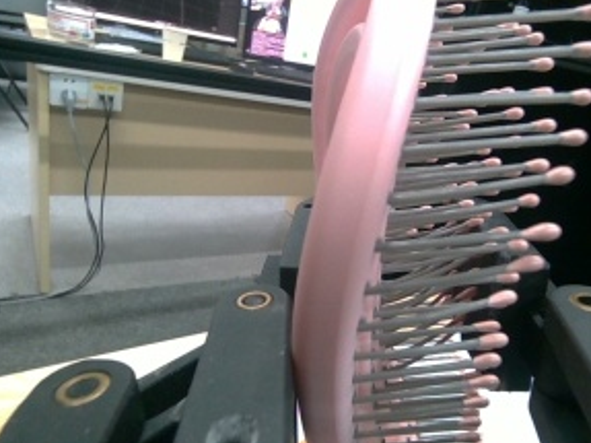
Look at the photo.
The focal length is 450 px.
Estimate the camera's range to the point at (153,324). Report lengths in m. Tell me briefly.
1.44 meters from the camera.
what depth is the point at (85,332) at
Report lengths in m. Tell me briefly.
I'd estimate 1.37 meters.
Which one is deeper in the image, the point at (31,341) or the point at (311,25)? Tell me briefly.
Probably the point at (311,25).
